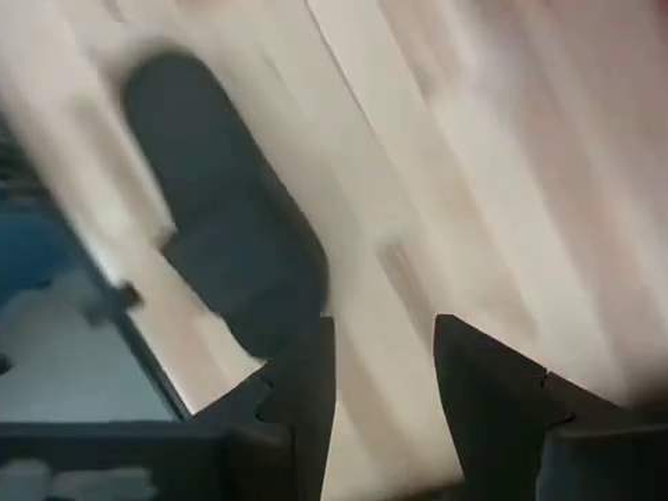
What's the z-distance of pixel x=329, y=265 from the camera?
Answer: 38.3 cm
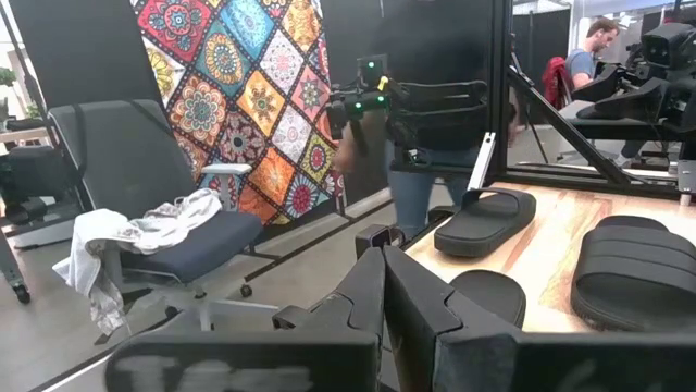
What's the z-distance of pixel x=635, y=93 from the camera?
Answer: 48.8 cm
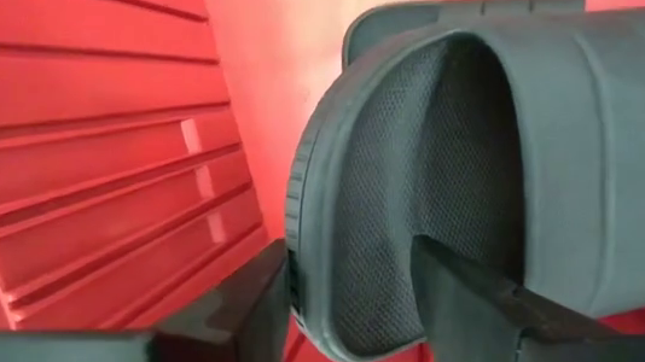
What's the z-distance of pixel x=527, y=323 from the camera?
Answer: 6.0 cm
